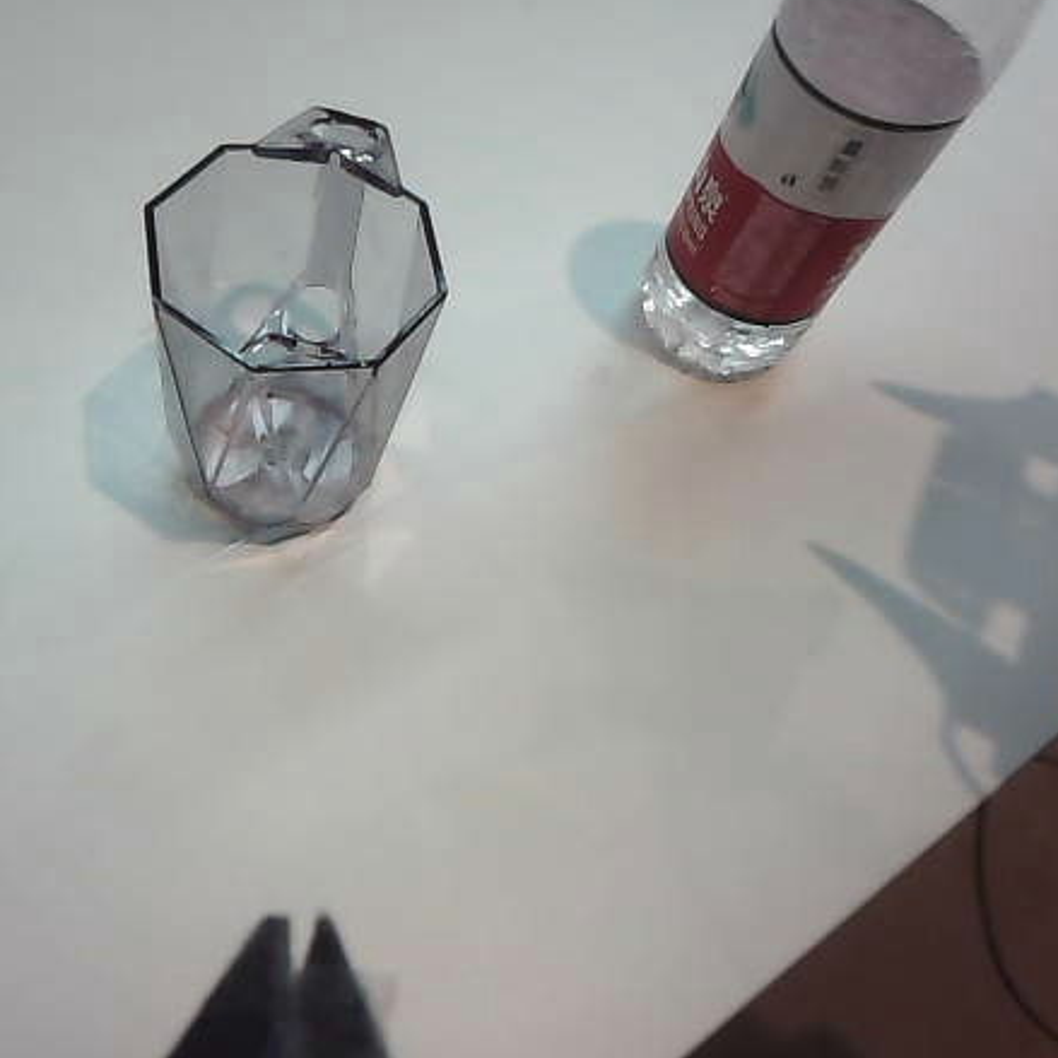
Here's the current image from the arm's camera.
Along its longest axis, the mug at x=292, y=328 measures 116 mm.
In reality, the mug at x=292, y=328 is 76 mm wide.
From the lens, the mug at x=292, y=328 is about 377 mm away.
